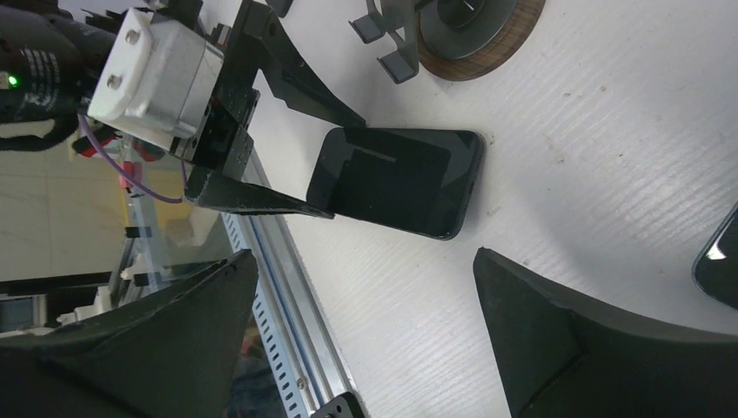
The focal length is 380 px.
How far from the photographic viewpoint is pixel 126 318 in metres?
0.080

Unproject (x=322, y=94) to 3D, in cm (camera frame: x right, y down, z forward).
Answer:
(-3.3, -8.3, 26.4)

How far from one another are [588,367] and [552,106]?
168 millimetres

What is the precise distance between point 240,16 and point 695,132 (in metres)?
0.230

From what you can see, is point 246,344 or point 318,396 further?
point 246,344

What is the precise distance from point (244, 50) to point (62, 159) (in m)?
3.206

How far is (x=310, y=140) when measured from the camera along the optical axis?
365mm

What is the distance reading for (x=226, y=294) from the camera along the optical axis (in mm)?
117

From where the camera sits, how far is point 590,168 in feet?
0.626

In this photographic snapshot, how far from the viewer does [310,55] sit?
366 mm

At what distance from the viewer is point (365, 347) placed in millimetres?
310

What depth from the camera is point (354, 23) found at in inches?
9.66

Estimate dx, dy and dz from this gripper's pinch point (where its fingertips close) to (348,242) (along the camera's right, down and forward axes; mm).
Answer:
(-17, 8, 175)

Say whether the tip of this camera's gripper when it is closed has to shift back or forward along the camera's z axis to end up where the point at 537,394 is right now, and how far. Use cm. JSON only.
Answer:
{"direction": "back", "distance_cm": 5.4}

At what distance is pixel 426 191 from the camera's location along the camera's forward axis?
250 millimetres

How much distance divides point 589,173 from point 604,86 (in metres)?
0.044

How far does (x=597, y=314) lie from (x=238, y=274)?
0.105 metres

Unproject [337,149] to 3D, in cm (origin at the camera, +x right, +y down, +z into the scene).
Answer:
(-2.7, -5.2, 30.8)

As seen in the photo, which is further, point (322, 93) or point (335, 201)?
point (335, 201)

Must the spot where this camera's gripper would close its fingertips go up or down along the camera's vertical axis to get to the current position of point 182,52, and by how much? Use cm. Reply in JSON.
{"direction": "up", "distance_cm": 8.3}

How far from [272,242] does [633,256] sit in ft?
1.114

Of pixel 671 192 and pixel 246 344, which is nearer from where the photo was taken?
pixel 671 192

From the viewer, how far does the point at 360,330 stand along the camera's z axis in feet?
1.029

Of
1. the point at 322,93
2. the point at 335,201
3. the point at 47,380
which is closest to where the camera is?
the point at 47,380

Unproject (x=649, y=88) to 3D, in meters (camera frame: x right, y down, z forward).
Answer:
(0.130, -0.058, 0.173)

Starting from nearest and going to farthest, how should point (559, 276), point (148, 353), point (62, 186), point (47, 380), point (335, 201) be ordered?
point (47, 380) → point (148, 353) → point (559, 276) → point (335, 201) → point (62, 186)

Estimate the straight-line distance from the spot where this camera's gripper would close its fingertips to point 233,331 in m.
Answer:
0.055
